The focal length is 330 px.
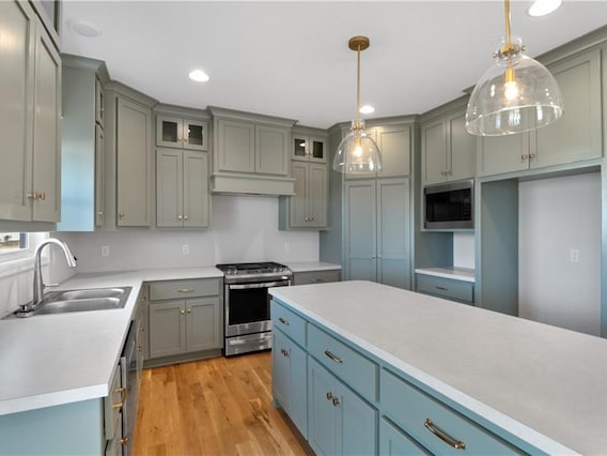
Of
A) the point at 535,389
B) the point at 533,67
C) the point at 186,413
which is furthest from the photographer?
the point at 186,413

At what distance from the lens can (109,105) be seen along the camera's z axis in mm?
2891

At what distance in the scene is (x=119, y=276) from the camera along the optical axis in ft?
10.3

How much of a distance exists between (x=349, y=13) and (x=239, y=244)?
9.38ft

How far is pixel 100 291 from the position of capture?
2462 millimetres

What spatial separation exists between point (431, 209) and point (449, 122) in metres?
0.93

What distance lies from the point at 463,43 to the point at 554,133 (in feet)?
3.05

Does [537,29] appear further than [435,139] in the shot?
No

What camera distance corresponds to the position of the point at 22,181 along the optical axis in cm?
121

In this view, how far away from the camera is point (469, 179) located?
310 centimetres

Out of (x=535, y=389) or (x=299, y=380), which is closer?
(x=535, y=389)

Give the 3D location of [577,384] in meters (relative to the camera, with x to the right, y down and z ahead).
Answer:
(0.77, 0.44, 0.88)

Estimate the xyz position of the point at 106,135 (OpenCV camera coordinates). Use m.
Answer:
(-1.69, -0.80, 2.90)

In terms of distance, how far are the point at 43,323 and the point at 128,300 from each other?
550 mm

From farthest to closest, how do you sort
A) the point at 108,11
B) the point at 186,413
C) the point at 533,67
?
the point at 186,413 → the point at 108,11 → the point at 533,67

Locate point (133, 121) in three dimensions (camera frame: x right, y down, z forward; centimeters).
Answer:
(-157, -99, 311)

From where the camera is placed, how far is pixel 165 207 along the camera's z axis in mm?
3463

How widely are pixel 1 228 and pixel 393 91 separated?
2888 mm

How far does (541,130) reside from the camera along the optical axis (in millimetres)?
2356

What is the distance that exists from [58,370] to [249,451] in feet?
4.41

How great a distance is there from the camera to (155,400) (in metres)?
2.60

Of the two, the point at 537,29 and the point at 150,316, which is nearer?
the point at 537,29

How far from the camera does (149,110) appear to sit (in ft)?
10.8
